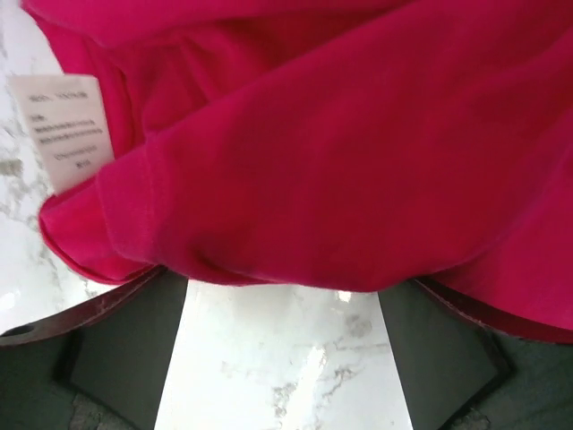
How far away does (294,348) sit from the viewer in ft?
0.585

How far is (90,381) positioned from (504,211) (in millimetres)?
127

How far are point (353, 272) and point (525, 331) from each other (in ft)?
0.186

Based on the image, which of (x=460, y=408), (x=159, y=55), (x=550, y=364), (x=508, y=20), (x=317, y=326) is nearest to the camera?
(x=550, y=364)

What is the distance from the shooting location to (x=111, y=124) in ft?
0.470

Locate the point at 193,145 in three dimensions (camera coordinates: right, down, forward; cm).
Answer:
(-3.0, -2.3, 11.5)

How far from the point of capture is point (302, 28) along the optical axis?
118 millimetres

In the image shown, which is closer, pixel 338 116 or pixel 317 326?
pixel 338 116

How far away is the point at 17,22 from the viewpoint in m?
0.147

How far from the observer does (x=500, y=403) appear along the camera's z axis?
0.066 m

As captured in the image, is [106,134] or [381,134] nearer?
[381,134]

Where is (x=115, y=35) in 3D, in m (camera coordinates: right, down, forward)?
(-0.060, -0.064, 0.122)

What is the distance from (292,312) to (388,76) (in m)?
0.113

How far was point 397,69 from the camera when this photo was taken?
10.8 cm

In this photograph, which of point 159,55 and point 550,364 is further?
point 159,55

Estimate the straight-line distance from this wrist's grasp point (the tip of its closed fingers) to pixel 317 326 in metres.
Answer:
0.043

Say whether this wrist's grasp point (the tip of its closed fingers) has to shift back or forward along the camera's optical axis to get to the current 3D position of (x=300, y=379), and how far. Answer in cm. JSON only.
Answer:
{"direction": "forward", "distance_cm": 3.6}

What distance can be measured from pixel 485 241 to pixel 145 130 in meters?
0.132

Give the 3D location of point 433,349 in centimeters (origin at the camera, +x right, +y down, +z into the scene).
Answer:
(4.0, 3.6, 9.4)

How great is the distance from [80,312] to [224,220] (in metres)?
0.049

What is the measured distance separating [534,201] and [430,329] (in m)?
0.061

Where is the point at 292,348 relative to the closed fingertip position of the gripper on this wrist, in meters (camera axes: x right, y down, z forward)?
(0.006, 0.047, 0.029)

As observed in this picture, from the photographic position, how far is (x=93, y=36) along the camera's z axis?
12.5cm

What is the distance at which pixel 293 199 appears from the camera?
118mm

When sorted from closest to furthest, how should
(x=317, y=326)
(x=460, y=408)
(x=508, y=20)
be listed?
(x=460, y=408), (x=508, y=20), (x=317, y=326)

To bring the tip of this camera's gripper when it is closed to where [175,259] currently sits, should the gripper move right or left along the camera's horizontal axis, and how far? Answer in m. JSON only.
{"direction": "left", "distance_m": 0.036}

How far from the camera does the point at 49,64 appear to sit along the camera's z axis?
15.0 cm
